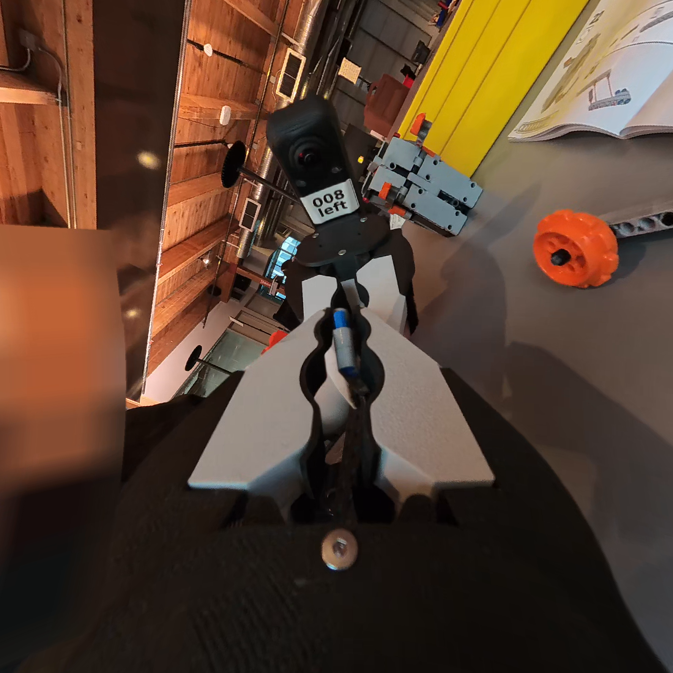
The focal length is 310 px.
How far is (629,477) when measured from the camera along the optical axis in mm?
100

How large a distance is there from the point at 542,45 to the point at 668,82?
0.24 m

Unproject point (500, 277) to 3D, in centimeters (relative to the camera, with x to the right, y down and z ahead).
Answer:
(12.2, -4.4, 22.4)

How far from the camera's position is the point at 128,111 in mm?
2516

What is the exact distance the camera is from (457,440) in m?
0.07

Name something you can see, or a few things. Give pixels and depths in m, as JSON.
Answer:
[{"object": "yellow bin", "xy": [493, 51], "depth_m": 0.310}, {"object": "grey block assembly", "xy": [422, 193], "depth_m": 0.328}, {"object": "orange wheel", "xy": [576, 248], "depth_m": 0.138}, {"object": "beam", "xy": [341, 346], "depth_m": 0.117}, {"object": "open booklet", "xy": [631, 70], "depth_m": 0.163}]

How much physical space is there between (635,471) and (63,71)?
3.77m

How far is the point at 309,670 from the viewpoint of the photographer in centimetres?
3.9

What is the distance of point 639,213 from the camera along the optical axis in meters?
0.12

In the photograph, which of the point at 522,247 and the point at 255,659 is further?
the point at 522,247

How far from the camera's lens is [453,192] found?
0.33m

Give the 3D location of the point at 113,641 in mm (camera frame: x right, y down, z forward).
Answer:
(-30, 41, 42)

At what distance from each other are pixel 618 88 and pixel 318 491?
14.17 inches

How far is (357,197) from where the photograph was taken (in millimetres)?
233

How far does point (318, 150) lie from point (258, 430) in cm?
18.2

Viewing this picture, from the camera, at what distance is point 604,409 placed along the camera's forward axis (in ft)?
0.38

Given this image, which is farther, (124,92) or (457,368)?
(124,92)

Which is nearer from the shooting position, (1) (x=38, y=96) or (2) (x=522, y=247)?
(2) (x=522, y=247)
